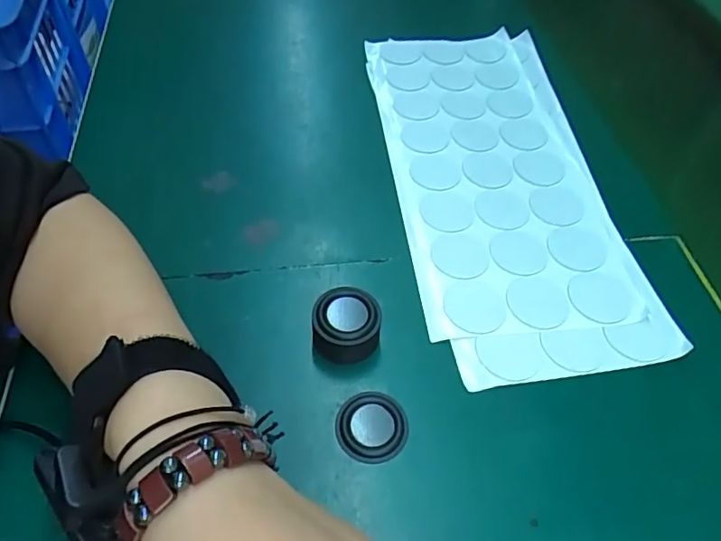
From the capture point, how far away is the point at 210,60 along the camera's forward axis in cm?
109.0

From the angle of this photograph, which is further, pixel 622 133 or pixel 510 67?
pixel 622 133

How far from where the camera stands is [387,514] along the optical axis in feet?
0.859

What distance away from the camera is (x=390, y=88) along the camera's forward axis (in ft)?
1.484

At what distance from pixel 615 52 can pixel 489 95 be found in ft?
1.560

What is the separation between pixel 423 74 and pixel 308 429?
315 millimetres

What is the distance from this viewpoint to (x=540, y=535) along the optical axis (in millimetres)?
259

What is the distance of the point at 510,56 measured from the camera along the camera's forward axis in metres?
0.472

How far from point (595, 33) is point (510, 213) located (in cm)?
56.5

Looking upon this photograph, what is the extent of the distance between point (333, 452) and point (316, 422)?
19 millimetres

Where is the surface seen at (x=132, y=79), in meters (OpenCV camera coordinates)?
(-0.552, -0.462, 1.291)

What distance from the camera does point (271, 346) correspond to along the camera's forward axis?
1.029 ft

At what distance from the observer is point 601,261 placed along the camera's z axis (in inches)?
13.88

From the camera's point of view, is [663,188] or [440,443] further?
[663,188]

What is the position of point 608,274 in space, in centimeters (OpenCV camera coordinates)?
(16.1, 0.3, 34.6)

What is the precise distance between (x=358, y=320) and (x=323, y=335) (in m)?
0.021

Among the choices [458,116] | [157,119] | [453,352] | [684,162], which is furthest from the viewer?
[157,119]

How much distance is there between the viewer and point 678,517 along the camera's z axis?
266mm

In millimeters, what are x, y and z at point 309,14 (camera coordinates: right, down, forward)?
(-52, -259, 539)

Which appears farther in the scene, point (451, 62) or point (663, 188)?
point (663, 188)

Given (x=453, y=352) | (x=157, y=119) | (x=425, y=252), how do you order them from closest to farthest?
(x=453, y=352) → (x=425, y=252) → (x=157, y=119)

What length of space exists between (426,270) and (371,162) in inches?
4.07

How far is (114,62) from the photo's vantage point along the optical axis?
1.259 metres
